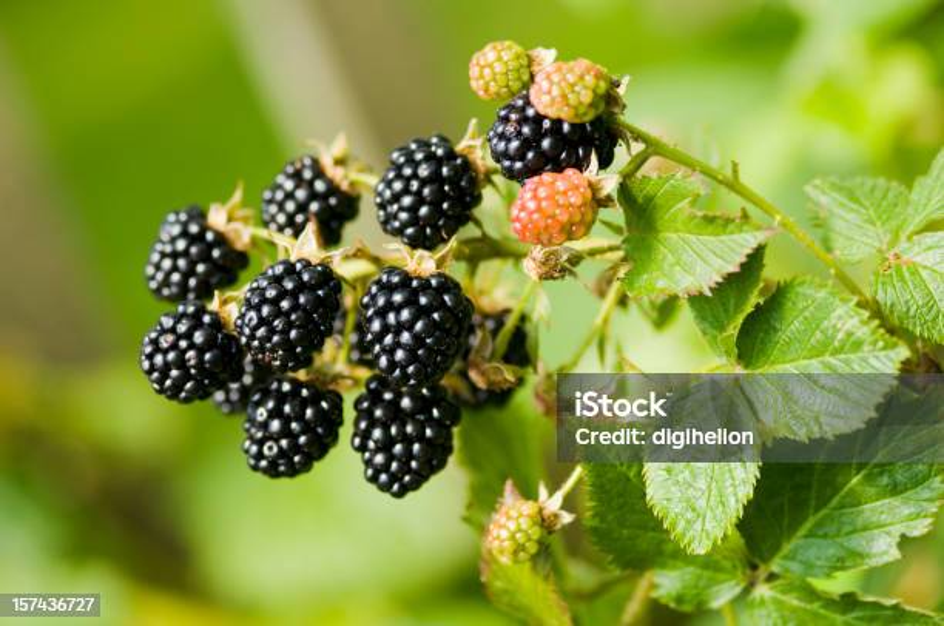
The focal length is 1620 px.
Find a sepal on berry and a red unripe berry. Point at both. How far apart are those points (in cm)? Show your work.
Sepal on berry: pixel (233, 221), depth ≈ 31.3 cm
Red unripe berry: pixel (554, 208), depth ≈ 26.5 cm
Offset across the image ≈ 6.0 cm
Depth offset = 31.3 − 26.5 = 4.8 cm
Distance = √(offset across the image² + depth offset²) = √(6.0² + 4.8²) = 7.7 cm
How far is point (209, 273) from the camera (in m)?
0.307
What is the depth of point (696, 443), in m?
0.274
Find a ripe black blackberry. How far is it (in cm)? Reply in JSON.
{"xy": [546, 142], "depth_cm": 26.9}
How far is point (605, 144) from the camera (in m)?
0.274
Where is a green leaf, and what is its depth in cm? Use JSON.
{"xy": [838, 514], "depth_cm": 29.0}
